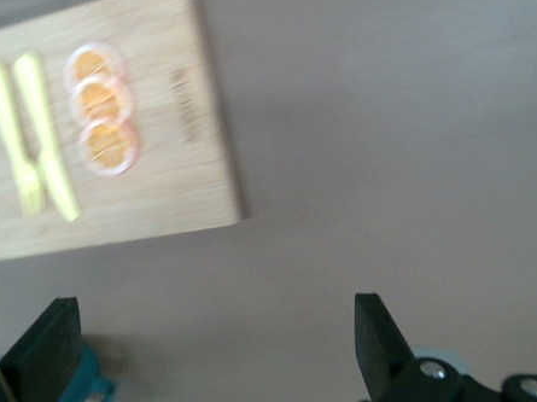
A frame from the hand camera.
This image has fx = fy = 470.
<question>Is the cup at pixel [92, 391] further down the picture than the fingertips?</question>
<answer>yes</answer>
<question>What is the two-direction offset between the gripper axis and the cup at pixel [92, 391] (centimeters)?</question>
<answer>left 15.1 cm / down 24.7 cm</answer>
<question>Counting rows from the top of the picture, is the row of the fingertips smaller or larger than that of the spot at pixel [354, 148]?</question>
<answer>larger</answer>
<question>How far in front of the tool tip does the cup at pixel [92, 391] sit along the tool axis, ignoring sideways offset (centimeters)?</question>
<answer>29.7 cm</answer>
